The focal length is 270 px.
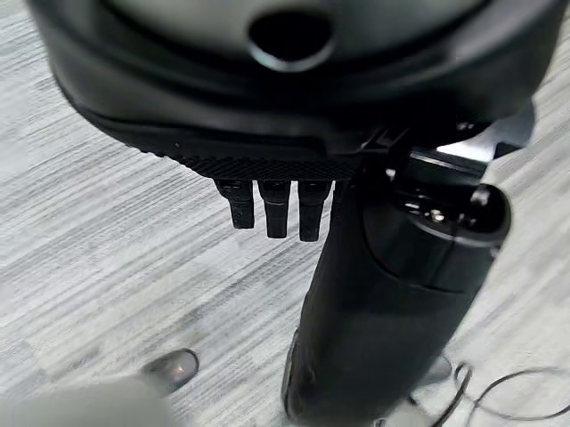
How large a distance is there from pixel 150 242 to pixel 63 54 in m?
0.57

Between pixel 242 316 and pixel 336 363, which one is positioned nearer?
pixel 336 363

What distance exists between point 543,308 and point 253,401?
0.70 meters

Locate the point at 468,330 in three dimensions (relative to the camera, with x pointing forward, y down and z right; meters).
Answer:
(0.612, 0.242, 0.382)

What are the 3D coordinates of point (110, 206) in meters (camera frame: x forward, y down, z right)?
(0.550, -0.035, -0.384)

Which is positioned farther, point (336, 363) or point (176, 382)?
point (176, 382)

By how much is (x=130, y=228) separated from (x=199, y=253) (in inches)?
5.83

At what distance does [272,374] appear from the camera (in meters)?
0.53

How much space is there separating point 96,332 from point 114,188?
0.28 m

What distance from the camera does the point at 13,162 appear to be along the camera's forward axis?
53.0cm

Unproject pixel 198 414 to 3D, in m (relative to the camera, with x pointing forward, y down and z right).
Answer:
(0.502, 0.355, -0.188)

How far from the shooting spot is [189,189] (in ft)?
1.91

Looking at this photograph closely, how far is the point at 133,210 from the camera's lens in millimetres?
556

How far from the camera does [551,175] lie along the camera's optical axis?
73.6 centimetres

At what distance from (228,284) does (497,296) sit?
622mm

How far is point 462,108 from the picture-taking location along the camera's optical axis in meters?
0.05

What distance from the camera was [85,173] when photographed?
1.816 ft

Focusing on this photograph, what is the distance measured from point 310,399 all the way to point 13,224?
0.70m

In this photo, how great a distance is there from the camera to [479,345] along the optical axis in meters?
0.61

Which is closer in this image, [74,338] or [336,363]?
[336,363]

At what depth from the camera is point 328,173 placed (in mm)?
76
